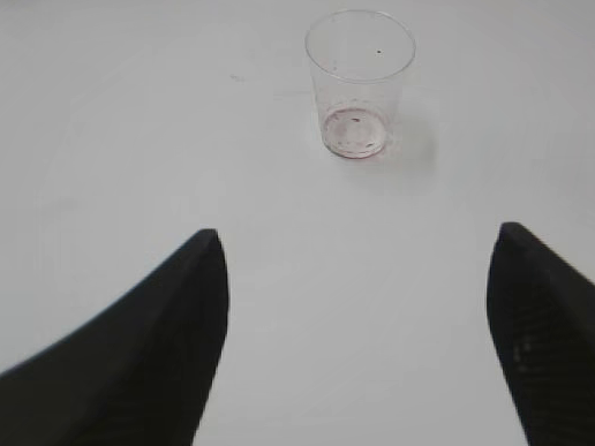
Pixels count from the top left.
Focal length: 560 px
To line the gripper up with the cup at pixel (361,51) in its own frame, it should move 0.2 inches right and 1.1 inches down.
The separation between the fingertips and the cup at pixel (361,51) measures 12.5 inches.
